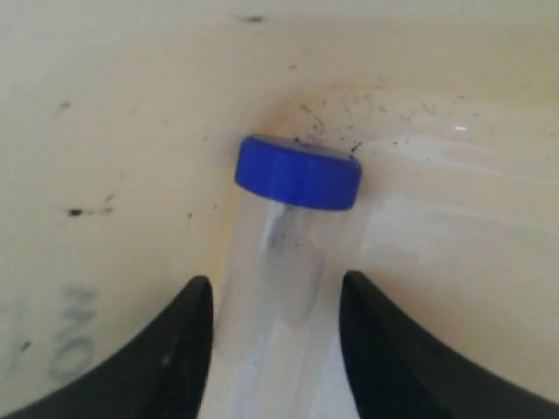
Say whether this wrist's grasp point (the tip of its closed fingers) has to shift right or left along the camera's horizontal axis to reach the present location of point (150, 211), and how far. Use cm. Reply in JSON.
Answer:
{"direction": "left", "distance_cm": 3.4}

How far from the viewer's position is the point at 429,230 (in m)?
0.124

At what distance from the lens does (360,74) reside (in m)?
0.121

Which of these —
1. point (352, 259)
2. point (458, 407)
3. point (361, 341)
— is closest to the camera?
point (458, 407)

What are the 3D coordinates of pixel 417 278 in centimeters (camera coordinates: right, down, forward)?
(4.0, 2.5, 12.4)

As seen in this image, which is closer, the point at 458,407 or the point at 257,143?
the point at 458,407

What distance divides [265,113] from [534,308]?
91mm

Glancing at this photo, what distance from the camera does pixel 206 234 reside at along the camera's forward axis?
132mm

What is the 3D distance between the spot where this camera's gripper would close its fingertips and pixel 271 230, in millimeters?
23

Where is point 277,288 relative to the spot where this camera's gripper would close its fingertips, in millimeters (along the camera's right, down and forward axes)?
(0, -2, 13)

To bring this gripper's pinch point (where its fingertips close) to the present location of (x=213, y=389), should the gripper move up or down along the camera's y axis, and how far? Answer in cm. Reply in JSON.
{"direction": "down", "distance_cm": 3.2}

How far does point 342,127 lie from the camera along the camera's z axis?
12.7cm

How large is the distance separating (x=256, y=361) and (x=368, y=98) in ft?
0.287

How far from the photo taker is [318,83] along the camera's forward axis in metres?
0.124

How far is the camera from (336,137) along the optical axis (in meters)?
0.128

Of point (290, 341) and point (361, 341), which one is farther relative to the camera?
point (290, 341)

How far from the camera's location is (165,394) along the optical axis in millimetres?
69

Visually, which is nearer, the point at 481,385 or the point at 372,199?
the point at 481,385

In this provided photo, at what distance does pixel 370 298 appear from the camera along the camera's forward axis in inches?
4.03

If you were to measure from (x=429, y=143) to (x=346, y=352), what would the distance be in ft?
0.201

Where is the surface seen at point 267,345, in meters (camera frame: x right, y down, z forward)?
(-0.003, 0.048, 0.134)

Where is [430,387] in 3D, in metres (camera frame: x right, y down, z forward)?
(0.024, 0.031, 0.069)

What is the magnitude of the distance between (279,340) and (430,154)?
0.072m

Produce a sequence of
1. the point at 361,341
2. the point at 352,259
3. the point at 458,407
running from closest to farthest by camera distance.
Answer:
1. the point at 458,407
2. the point at 361,341
3. the point at 352,259

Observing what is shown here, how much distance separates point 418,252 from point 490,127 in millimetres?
40

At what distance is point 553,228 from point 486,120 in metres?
0.033

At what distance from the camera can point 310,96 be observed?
0.127 metres
